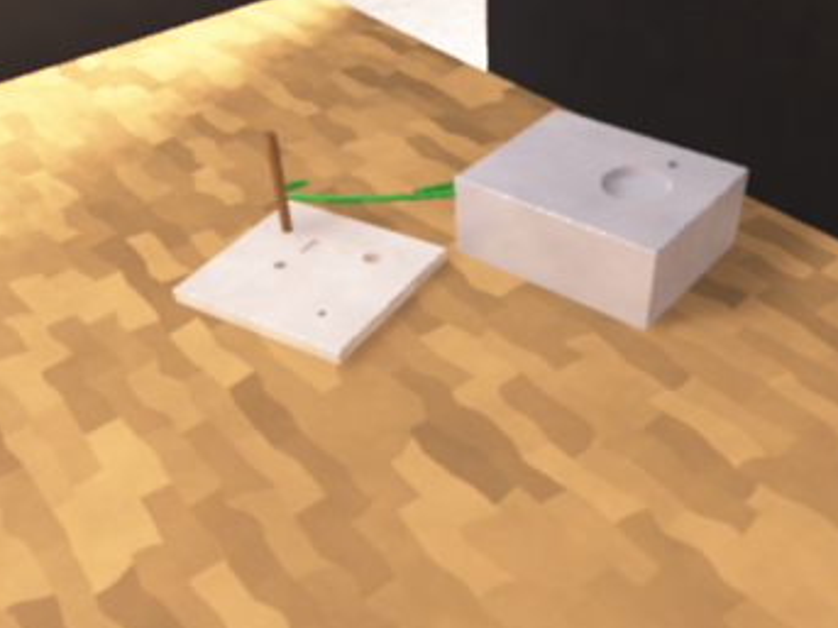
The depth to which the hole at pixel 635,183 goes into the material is 0.7 cm.
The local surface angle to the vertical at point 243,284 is 90°.
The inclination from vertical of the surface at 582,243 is 0°.
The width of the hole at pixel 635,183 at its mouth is 4.1 cm.
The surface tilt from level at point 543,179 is 0°.
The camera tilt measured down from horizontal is 38°.
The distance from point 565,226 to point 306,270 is 16.0 cm.
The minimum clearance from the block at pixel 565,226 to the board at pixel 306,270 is 1.2 cm.
